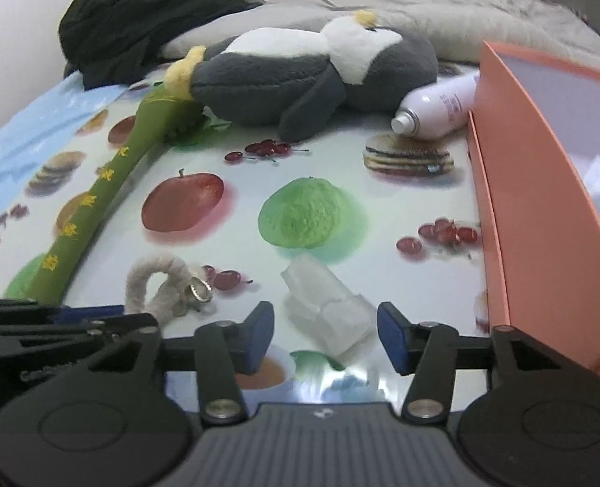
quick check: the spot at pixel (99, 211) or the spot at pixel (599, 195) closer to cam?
The spot at pixel (599, 195).
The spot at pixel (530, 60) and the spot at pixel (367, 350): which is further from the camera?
The spot at pixel (530, 60).
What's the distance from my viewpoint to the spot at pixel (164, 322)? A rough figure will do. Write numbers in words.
Twenty-two centimetres.
